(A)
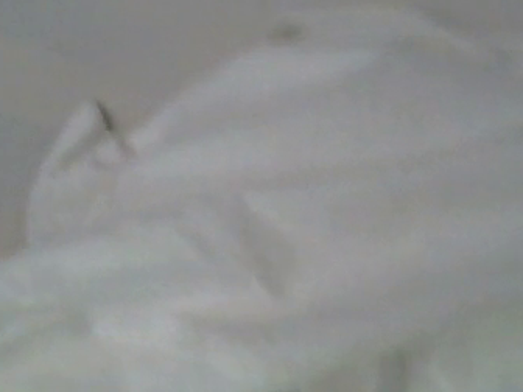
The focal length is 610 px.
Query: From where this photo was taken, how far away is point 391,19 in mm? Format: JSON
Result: {"result_mm": 252}
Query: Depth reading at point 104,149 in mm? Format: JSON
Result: {"result_mm": 365}
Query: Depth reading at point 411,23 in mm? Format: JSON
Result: {"result_mm": 246}
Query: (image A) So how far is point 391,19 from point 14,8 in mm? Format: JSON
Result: {"result_mm": 328}
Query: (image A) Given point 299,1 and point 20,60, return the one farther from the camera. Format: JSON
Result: {"result": "point 20,60"}
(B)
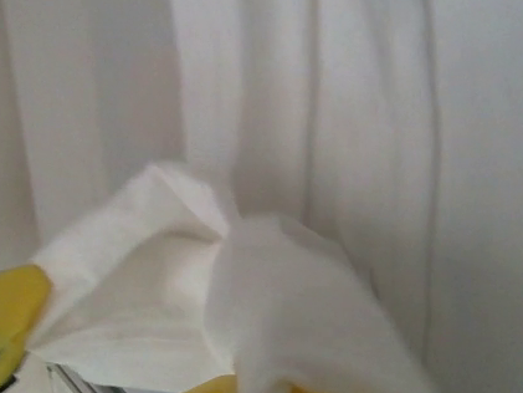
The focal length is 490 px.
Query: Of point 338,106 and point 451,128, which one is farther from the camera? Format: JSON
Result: {"result": "point 338,106"}
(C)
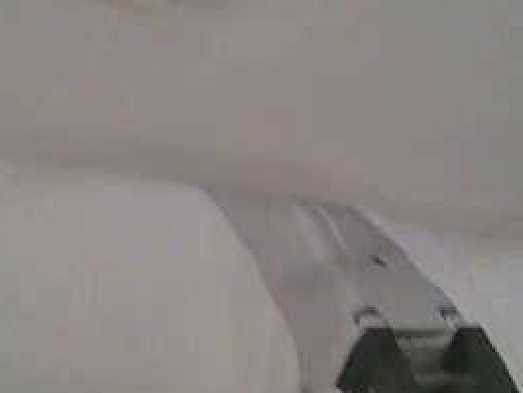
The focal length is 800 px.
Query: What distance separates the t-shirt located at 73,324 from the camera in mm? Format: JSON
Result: {"result_mm": 151}
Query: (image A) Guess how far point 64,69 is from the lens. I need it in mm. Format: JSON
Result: {"result_mm": 413}
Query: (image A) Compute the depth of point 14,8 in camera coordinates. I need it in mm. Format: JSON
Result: {"result_mm": 470}
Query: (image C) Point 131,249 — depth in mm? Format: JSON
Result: {"result_mm": 160}
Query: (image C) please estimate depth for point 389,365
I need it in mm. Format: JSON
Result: {"result_mm": 175}
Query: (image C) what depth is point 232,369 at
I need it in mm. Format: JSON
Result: {"result_mm": 159}
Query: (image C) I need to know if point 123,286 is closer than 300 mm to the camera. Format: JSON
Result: {"result": true}
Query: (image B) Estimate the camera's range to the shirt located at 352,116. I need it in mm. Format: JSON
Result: {"result_mm": 205}
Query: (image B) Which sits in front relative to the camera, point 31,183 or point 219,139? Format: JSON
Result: {"result": "point 219,139"}
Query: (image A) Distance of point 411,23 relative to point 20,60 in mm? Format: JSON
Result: {"result_mm": 314}
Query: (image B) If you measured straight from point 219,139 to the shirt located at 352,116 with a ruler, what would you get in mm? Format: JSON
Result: {"result_mm": 95}
